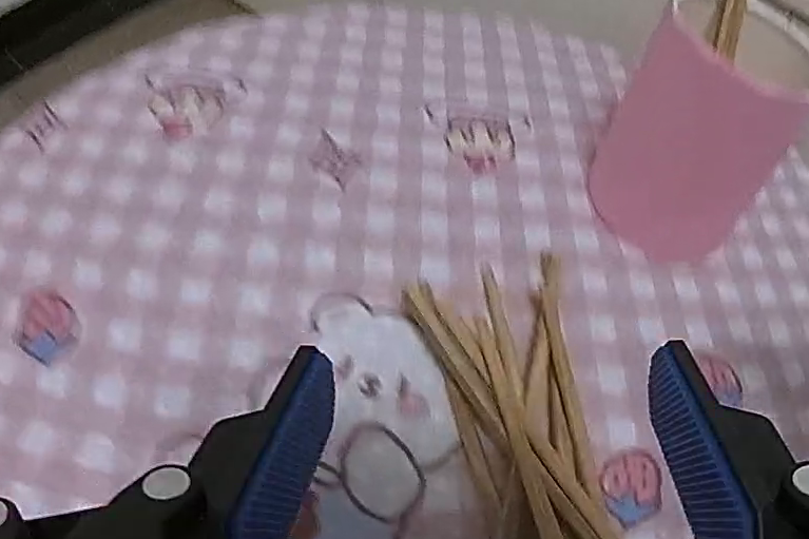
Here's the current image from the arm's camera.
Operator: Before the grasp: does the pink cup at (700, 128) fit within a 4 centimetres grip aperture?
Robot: No.
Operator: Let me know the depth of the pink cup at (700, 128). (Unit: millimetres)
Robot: Around 258 millimetres.
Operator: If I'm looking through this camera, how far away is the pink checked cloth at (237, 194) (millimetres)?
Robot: Around 273 millimetres.
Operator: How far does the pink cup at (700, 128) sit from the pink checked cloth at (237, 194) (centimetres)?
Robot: Around 20.0 centimetres.
